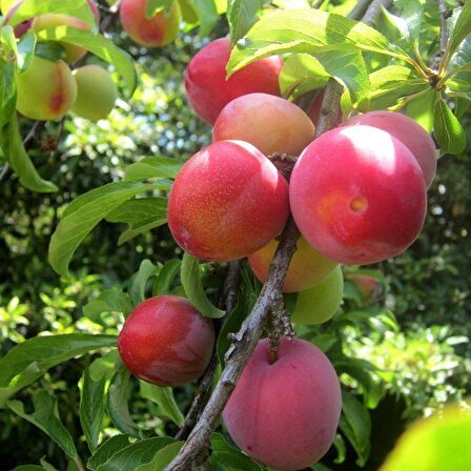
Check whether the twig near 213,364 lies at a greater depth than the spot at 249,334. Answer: yes
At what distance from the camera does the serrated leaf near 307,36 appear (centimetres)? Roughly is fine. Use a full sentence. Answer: The z-distance from the camera to the serrated leaf near 307,36 is 36 cm.
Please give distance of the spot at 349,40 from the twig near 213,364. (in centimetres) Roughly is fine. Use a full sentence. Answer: Taking depth into account, the spot at 349,40 and the twig near 213,364 are 15 cm apart.
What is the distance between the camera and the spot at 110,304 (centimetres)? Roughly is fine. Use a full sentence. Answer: The spot at 110,304 sits 53 cm from the camera.
